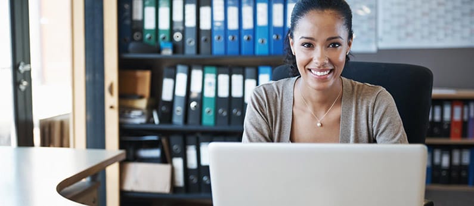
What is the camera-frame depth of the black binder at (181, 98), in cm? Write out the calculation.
Opposite edges: (182, 64), (177, 124)
Real size parallel to the image plane ≈ 34.2 cm
Apparent size = sqrt((182 - 177)^2 + (124 - 64)^2) = 60 px
Focal length ≈ 490 px
Distance = focal length * real size / apparent size = 490 * 34.2 / 60 = 279.3 cm
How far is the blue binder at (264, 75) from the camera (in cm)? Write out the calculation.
Opposite edges: (260, 66), (260, 84)
Real size parallel to the image plane ≈ 10.4 cm
Apparent size = 84 - 66 = 18 px
Distance = focal length * real size / apparent size = 490 * 10.4 / 18 = 283.1 cm
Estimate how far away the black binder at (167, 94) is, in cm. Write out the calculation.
Opposite edges: (169, 66), (164, 123)
Real size parallel to the image plane ≈ 33.2 cm
Apparent size = sqrt((169 - 164)^2 + (123 - 66)^2) = 57 px
Distance = focal length * real size / apparent size = 490 * 33.2 / 57 = 285.4 cm
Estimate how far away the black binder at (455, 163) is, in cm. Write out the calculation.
Opposite edges: (455, 148), (455, 183)
Real size parallel to the image plane ≈ 19.4 cm
Apparent size = 183 - 148 = 35 px
Distance = focal length * real size / apparent size = 490 * 19.4 / 35 = 271.6 cm
